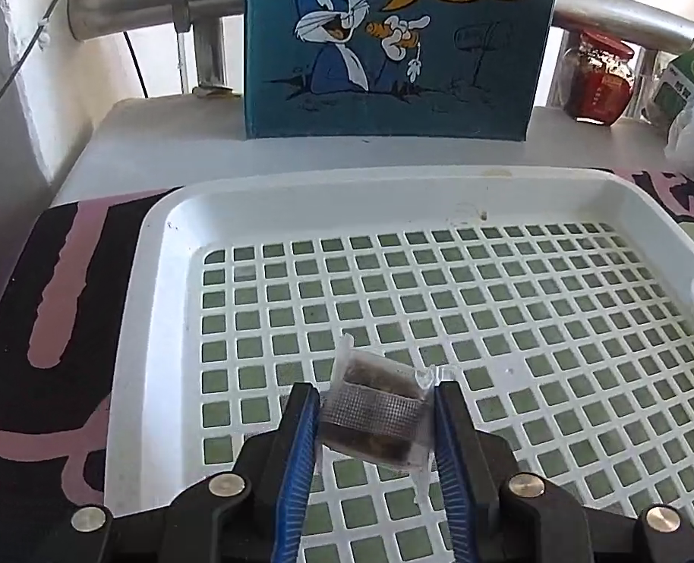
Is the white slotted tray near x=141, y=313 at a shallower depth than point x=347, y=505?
Nope
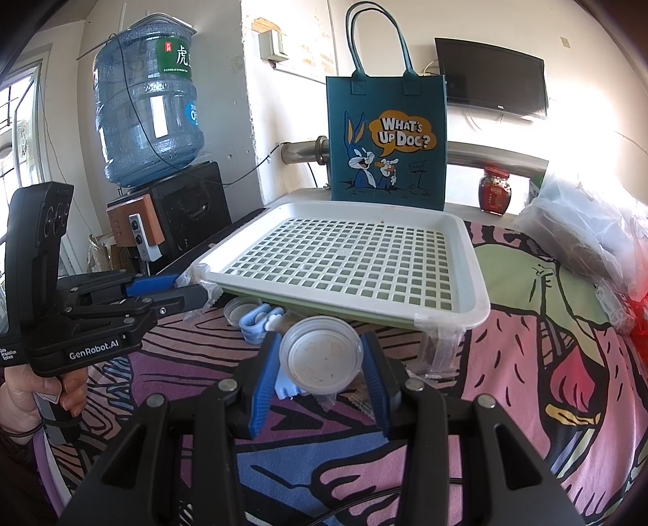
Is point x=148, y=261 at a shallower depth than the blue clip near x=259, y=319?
Nope
